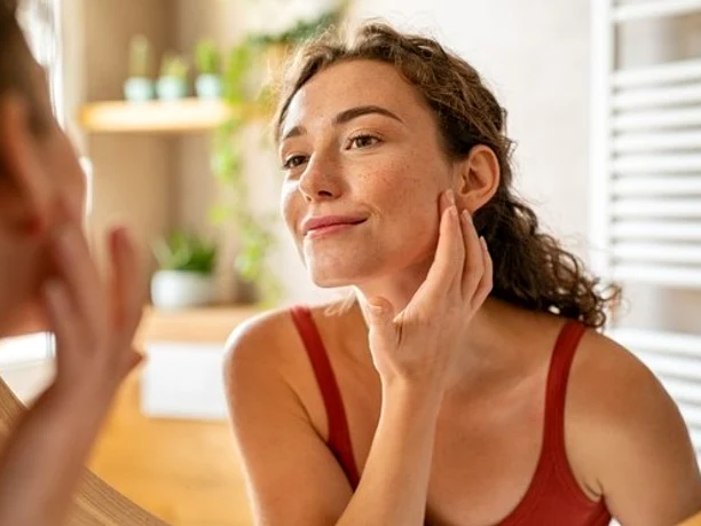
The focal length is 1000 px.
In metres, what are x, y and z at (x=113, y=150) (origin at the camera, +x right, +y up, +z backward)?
(-0.63, 0.30, -2.67)

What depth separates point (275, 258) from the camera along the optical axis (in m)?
2.54

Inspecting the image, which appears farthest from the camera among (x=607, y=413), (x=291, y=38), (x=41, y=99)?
(x=291, y=38)

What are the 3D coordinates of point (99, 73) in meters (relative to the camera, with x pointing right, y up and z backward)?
(-0.66, 0.50, -2.63)

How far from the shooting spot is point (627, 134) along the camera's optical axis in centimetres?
168

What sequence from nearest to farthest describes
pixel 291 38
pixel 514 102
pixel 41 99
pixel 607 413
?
1. pixel 41 99
2. pixel 607 413
3. pixel 514 102
4. pixel 291 38

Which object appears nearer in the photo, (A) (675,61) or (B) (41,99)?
(B) (41,99)

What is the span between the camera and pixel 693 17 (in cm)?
161

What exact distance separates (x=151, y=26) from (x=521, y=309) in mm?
1987

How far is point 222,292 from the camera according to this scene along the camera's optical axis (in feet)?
8.69

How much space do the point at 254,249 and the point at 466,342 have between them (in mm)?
1524

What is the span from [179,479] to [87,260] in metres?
2.20

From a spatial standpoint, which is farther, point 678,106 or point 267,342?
point 678,106

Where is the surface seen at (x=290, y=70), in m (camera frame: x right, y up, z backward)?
(-0.06, 0.19, -0.98)

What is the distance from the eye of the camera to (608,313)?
56.6 inches

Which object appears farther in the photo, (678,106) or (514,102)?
(514,102)

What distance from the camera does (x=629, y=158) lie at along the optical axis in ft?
5.48

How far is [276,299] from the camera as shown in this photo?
2.50 m

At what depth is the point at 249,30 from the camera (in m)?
2.60

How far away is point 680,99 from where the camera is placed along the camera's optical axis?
60.6 inches

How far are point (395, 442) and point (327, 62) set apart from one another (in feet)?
1.21

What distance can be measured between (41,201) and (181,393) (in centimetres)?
210

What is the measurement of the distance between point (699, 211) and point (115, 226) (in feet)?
4.37
